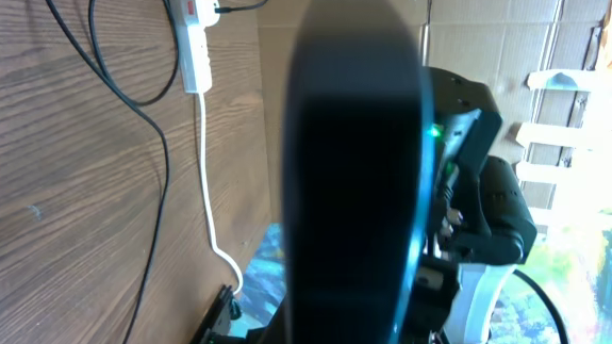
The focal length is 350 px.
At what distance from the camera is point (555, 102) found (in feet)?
2.96

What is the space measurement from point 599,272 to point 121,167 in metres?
1.36

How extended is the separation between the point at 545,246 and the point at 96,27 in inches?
49.18

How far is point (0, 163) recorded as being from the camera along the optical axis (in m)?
0.28

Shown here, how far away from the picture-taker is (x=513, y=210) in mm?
251

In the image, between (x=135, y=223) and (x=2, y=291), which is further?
(x=135, y=223)

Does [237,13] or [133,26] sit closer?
[133,26]

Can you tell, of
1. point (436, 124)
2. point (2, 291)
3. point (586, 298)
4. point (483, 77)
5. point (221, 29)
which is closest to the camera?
point (436, 124)

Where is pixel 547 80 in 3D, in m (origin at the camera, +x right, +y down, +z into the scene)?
(0.633, -0.240, 0.885)

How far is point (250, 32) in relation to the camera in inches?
34.20

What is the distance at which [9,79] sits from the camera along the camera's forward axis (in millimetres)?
288

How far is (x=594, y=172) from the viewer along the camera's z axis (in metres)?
0.95

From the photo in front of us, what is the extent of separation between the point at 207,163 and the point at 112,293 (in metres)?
0.29

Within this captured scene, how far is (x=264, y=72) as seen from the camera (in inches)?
38.40

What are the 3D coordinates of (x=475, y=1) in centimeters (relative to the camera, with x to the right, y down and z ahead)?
(42.2, -42.5, 85.1)

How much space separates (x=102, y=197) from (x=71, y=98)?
0.11m

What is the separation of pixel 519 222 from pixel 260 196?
2.593ft

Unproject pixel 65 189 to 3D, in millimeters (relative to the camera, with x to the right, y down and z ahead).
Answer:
(-237, 17, 344)

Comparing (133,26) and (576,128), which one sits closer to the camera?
(133,26)

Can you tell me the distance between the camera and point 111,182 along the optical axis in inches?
15.94

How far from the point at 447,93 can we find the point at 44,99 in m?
0.34

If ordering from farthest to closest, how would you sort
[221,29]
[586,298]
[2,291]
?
[586,298]
[221,29]
[2,291]

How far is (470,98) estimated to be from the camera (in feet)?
0.71
